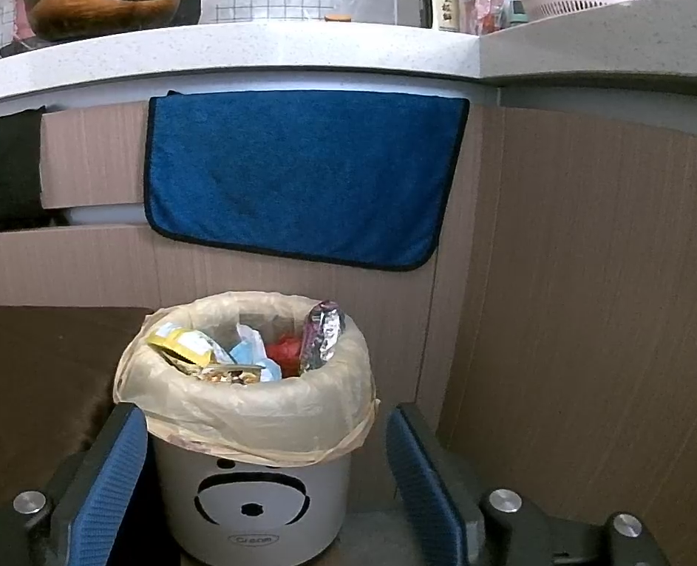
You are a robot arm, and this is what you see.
How far are the small white trash bin at (254, 501) and pixel (126, 273) from each other, in cm?
33.6
I want the depth gap: how far behind the small white trash bin at (254, 501) is pixel (126, 273), in cm?
14.2
Tell me the distance from the camera to pixel (256, 408). (in cm)
36.2
How far away does pixel (459, 93) sit from the point where this was shot, in cm?
52.2
How far does the camera sit from pixel (556, 357), in cm?
39.2
Could you work out the distance between pixel (20, 529) and pixel (424, 397), in cm?
65.7
